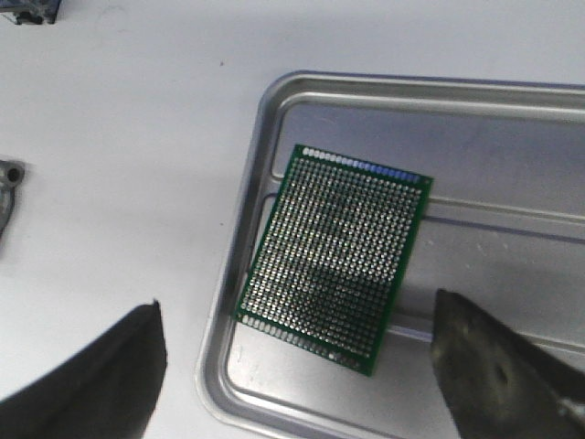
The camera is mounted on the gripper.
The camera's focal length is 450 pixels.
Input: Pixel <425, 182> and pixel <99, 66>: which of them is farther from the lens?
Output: pixel <99, 66>
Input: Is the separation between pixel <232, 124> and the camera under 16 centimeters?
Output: nope
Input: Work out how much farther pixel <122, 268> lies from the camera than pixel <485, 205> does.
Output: approximately 4.0 centimeters
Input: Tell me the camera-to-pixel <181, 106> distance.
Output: approximately 22.5 centimeters
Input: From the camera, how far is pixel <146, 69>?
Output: approximately 23.6 centimeters
